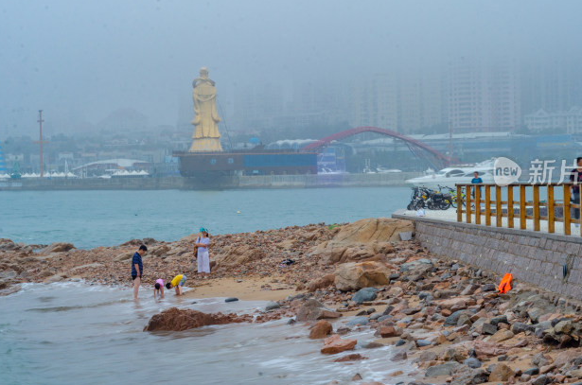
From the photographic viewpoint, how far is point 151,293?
2034 centimetres

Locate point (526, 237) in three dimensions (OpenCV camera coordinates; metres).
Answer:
(4.21, 0.81, 13.21)

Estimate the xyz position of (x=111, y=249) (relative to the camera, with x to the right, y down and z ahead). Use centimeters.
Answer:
(-732, 231, 3092)

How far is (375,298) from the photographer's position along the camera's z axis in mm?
15303

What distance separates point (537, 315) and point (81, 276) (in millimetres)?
17742

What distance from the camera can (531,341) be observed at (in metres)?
9.62

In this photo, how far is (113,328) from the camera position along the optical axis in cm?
1578

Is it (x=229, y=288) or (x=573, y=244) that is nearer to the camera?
(x=573, y=244)

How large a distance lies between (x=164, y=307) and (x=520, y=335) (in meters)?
9.91

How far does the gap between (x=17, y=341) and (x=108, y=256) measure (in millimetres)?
13257

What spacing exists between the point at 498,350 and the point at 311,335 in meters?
4.03

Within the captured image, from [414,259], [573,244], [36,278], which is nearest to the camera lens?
[573,244]

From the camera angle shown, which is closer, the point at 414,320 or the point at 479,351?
the point at 479,351

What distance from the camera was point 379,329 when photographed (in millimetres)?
12141

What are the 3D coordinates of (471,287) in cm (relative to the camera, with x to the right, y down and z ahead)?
(337, 176, 1383)

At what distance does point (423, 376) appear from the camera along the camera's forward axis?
9473 mm

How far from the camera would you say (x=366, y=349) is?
37.2 ft

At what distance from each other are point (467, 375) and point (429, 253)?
416 inches

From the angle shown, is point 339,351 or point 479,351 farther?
point 339,351

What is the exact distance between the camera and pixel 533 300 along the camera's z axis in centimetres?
1129

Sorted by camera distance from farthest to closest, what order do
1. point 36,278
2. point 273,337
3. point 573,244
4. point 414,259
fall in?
point 36,278 > point 414,259 > point 273,337 > point 573,244

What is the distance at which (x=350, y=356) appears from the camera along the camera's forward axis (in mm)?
10974

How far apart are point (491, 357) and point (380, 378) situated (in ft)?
4.71
